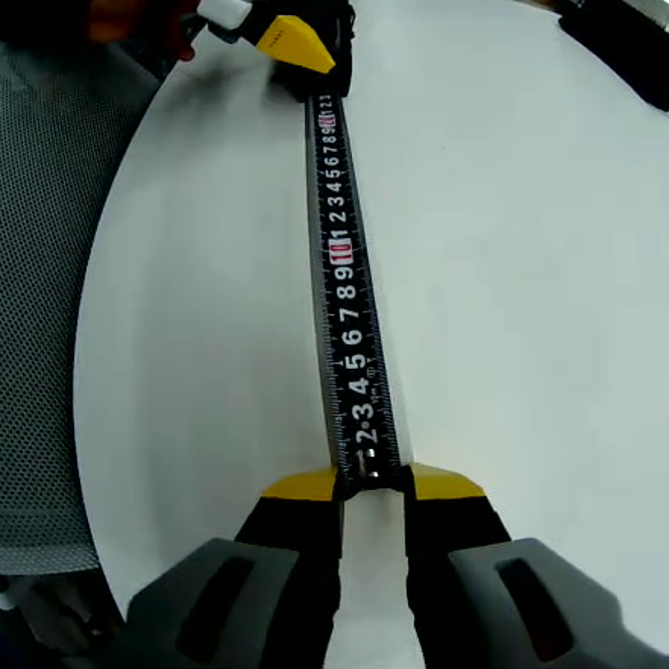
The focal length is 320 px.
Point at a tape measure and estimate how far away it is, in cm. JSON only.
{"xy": [366, 452], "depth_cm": 11.4}
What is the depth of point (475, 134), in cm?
18.3
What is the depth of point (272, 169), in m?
0.173
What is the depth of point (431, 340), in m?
0.142
